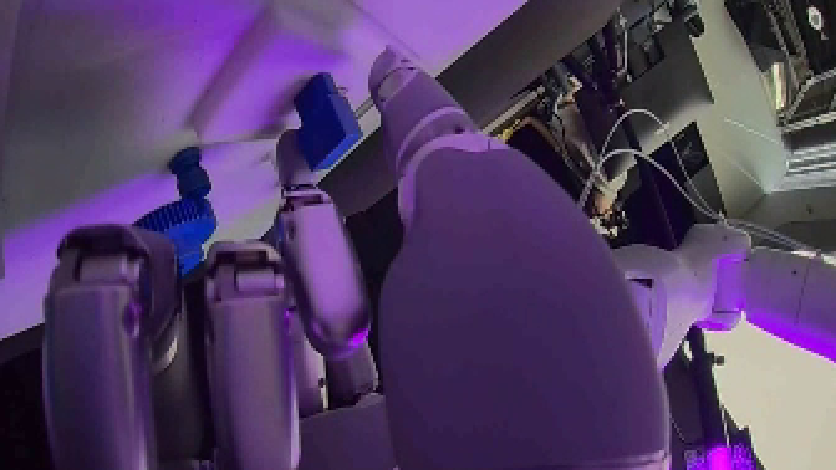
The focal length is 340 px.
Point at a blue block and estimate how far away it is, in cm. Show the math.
Location: (329, 128)
Opposite edges: (302, 93), (342, 156)
Size in pixels = sqrt((342 - 302)^2 + (156 - 93)^2) = 75 px
Real size ≈ 2.7 cm
Distance = focal length * real size / size in pixels = 340 * 2.7 / 75 = 12.2 cm
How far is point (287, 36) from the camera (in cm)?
9.6
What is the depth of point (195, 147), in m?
0.12
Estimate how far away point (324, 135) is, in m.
0.12
